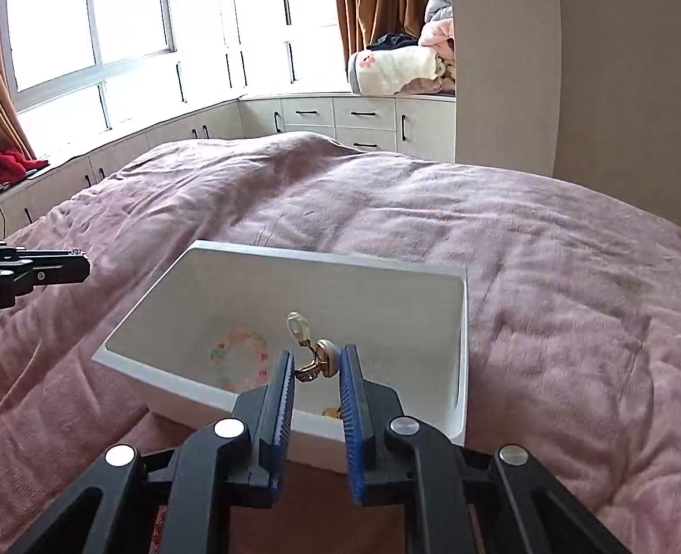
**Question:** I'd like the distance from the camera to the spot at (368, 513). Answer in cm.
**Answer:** Roughly 23.6 cm from the viewpoint.

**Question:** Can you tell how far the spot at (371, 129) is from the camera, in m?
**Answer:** About 1.721 m from the camera.

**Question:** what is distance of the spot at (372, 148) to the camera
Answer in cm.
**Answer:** It's 178.9 cm away.

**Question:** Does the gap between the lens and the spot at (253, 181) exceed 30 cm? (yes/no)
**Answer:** yes

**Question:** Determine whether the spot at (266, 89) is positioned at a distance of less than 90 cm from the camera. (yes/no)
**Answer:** no

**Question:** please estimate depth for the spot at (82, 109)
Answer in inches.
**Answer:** Close to 66.3 in.

